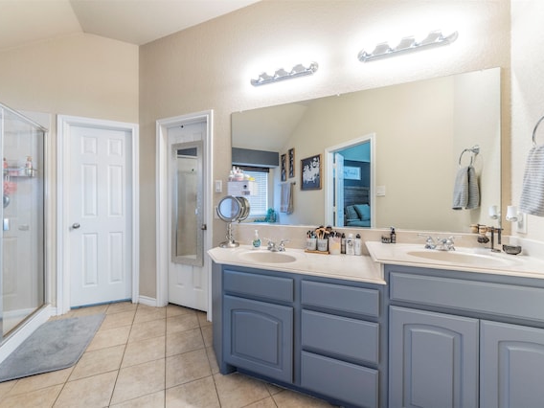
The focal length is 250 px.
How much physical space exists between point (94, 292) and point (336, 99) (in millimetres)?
3224

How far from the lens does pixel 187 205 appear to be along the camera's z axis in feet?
8.79

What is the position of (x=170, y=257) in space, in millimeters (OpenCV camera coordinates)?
(-1162, 600, 2741)

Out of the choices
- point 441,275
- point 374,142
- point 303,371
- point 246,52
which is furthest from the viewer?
point 246,52

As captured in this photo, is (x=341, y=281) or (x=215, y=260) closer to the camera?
(x=341, y=281)

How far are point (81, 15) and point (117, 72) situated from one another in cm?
54

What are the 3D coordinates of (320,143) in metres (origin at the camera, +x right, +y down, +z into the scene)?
(0.40, -0.51, 2.08)

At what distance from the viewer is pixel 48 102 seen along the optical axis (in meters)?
2.50

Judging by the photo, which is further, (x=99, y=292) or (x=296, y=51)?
(x=99, y=292)

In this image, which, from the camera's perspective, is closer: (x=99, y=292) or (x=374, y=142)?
(x=374, y=142)

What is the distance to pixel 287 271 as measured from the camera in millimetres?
1487

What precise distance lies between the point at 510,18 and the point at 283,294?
2250 millimetres

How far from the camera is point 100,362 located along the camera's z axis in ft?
5.84

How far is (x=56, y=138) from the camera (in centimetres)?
251

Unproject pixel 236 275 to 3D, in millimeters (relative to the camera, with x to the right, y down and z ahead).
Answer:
(-244, 474, 1631)

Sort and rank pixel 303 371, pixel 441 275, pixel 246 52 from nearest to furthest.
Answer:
pixel 441 275, pixel 303 371, pixel 246 52

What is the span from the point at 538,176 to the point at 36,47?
418cm

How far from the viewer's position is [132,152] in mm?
2797

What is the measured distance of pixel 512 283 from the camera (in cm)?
113

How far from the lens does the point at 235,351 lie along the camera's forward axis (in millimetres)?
1636

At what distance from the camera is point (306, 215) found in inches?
82.9

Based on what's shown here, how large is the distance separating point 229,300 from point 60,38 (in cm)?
324

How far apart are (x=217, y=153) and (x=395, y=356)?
2.04m
